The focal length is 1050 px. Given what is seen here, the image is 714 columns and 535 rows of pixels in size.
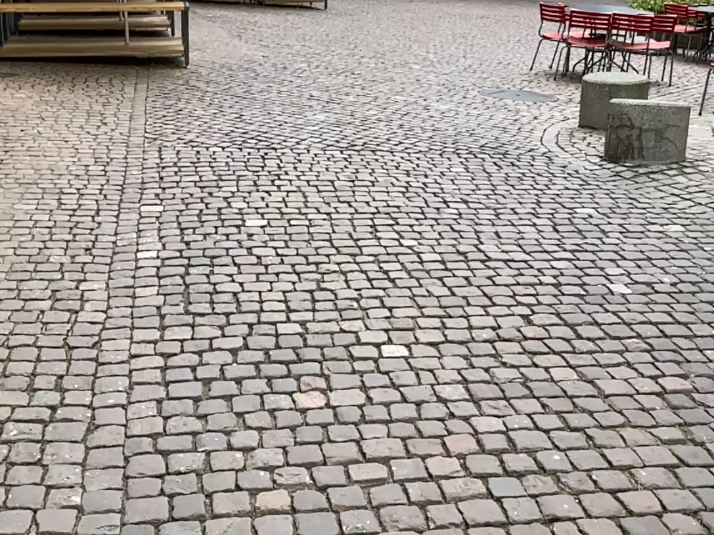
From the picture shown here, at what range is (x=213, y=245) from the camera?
15.4 ft

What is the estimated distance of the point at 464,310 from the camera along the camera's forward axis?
4098 mm

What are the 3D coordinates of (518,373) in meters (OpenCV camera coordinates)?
(0.54, 0.35, 3.53)

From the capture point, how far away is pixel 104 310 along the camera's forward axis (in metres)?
3.96

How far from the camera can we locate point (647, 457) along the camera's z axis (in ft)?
9.87

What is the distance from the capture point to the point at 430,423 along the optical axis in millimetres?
3168

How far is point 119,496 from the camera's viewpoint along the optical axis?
2740mm

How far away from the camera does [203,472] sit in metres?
2.87

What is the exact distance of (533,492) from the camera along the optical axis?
9.24ft

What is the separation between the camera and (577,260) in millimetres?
4728

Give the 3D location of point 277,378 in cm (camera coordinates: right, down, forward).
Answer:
(-26, 36, 344)
